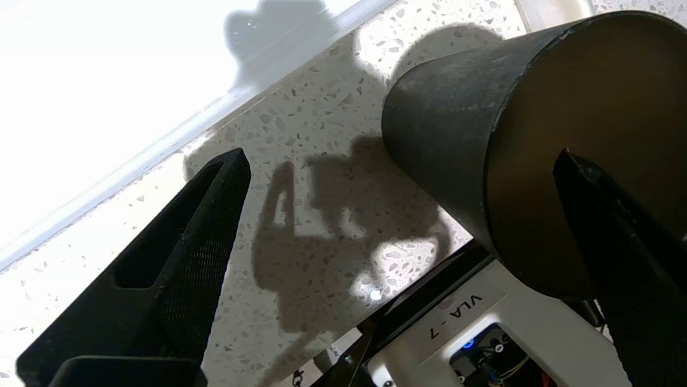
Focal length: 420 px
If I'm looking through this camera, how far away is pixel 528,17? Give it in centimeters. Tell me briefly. From where the picture was taken, pixel 528,17 is about 20.7 centimeters away.
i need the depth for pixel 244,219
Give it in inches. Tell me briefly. Pixel 244,219 sits 8.0 inches from the camera.
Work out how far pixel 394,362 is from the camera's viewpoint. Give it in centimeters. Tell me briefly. In camera coordinates, pixel 394,362 has a depth of 40.2 centimeters.
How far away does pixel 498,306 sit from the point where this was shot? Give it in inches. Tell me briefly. The camera sees pixel 498,306 at a depth of 14.7 inches.
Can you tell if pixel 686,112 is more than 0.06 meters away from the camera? yes
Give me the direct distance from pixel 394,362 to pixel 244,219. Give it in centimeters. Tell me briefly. Pixel 394,362 and pixel 244,219 sit about 26.6 centimeters from each other.
